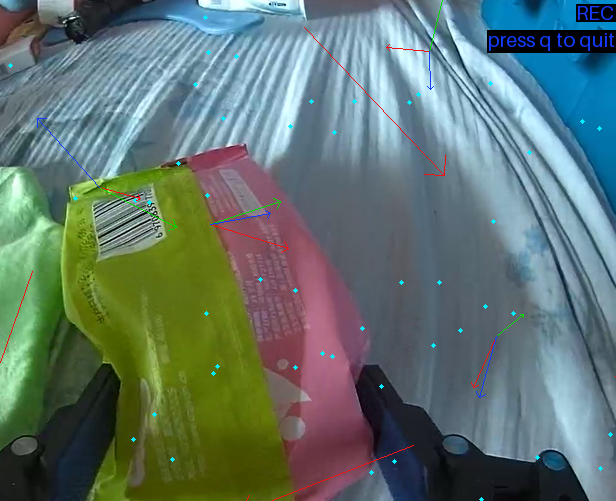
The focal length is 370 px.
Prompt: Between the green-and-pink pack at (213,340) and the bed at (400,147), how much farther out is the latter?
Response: 13.1 cm

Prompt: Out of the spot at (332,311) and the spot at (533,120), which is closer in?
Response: the spot at (332,311)

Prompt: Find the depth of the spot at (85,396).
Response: 7.8 cm

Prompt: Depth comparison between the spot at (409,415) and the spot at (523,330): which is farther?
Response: the spot at (523,330)

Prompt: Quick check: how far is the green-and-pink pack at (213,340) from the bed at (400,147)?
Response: 18.1 cm

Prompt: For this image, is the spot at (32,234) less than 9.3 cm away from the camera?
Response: no

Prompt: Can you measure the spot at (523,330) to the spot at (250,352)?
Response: 14.7 cm

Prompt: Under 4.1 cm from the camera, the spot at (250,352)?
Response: no

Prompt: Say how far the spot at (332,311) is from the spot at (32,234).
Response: 15.4 cm

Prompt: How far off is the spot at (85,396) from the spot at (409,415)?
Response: 8.4 cm

